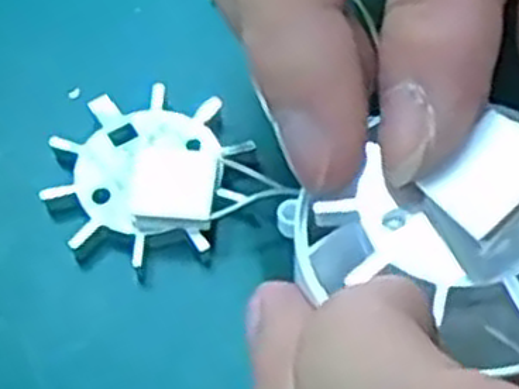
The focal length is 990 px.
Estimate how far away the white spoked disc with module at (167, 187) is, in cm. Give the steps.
Edge pixels: (77, 252), (241, 143)
Real size ~ 3.8 cm
Size in the image = sqrt((241 - 77)**2 + (252 - 143)**2) = 197 px
Distance = focal length * real size / size in the image = 990 * 3.8 / 197 = 19.1 cm
